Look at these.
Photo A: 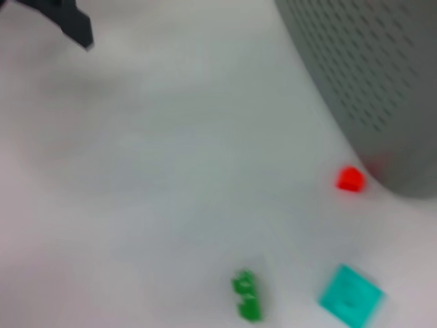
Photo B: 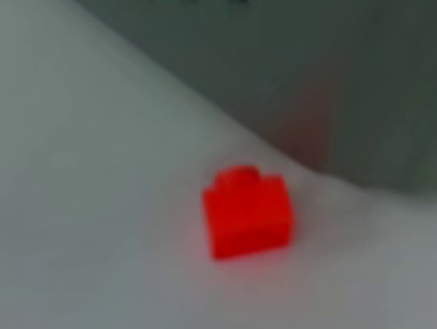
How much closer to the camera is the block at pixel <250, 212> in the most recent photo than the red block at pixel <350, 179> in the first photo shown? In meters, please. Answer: 0.097 m
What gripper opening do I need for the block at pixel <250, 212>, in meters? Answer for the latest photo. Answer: roughly 0.016 m
